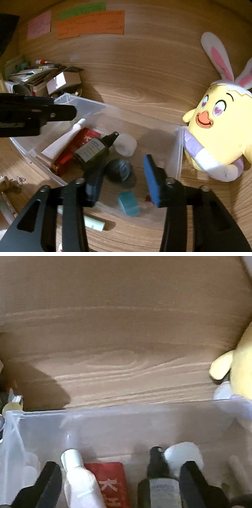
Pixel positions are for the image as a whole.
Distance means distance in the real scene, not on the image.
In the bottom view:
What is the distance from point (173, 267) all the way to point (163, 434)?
190 millimetres

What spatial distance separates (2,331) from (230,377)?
30.8cm

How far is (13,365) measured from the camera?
0.803 feet

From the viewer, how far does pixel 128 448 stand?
0.24 m

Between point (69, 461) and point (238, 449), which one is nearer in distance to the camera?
point (69, 461)

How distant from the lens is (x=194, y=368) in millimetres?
348

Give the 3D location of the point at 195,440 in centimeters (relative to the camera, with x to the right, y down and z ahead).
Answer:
(8.7, 7.1, 26.8)

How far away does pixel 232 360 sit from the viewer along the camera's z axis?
0.32m

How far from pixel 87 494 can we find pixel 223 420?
180mm

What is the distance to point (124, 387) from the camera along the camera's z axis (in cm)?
32.4

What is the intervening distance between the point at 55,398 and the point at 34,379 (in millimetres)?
42

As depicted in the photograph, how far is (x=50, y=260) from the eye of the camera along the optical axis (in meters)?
0.19

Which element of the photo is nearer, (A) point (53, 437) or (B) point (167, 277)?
(A) point (53, 437)

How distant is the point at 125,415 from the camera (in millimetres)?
204

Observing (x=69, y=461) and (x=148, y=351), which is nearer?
(x=69, y=461)

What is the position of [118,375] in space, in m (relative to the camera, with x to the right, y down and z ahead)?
(-0.010, -0.008, 0.310)

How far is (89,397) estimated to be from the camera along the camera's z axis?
12.36 inches
